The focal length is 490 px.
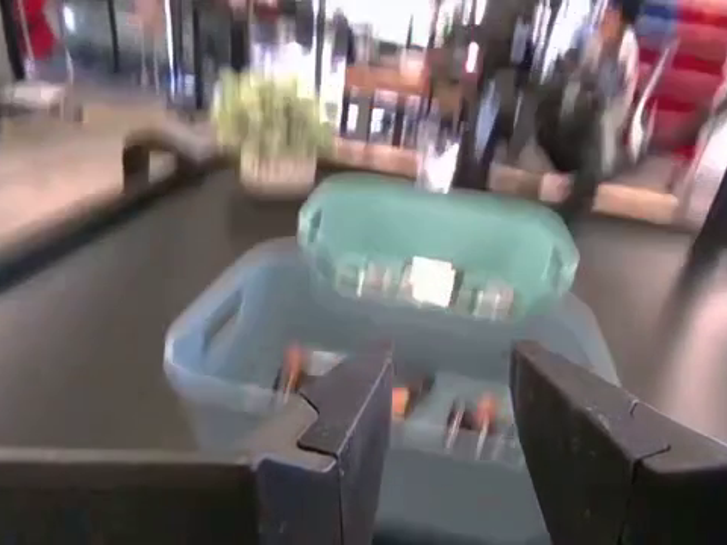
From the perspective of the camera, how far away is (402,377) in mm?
307

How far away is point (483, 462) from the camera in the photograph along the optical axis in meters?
0.20

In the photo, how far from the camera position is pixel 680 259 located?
19.82 inches

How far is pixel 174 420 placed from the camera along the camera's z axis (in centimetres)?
27.2

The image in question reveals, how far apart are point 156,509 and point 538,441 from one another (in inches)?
2.70

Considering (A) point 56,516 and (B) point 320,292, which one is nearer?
(A) point 56,516

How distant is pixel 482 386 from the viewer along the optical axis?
1.016 feet

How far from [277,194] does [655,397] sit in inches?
16.69

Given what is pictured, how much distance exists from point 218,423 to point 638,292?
0.39 meters

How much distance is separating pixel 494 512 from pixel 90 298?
30.4 centimetres

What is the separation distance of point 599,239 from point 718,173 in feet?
1.02

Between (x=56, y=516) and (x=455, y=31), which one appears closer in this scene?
(x=56, y=516)

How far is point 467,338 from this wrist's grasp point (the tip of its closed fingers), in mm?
222

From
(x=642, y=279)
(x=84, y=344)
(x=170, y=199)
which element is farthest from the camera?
(x=170, y=199)

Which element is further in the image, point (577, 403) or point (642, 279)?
point (642, 279)

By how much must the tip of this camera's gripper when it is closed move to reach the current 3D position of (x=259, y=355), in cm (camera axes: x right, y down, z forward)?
(-8.5, 3.2, 20.6)

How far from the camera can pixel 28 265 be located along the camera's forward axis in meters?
0.39

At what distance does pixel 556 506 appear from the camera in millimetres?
78

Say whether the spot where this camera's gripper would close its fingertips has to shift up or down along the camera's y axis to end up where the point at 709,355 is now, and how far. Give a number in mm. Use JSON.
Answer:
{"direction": "down", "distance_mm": 44}

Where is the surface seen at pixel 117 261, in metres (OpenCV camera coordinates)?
(-0.196, -0.009, 0.411)

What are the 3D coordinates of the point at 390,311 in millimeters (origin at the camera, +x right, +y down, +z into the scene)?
(18, 26, 324)

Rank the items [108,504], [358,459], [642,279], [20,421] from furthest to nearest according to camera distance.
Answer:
[642,279], [20,421], [358,459], [108,504]

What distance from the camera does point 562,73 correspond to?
18.61 inches

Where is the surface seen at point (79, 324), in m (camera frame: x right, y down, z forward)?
(-0.185, 0.034, 0.338)

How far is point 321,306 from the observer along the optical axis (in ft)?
1.09

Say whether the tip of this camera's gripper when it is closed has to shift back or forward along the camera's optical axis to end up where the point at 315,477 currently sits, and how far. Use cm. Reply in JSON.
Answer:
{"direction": "back", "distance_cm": 6.0}

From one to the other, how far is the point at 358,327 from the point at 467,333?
0.07 m
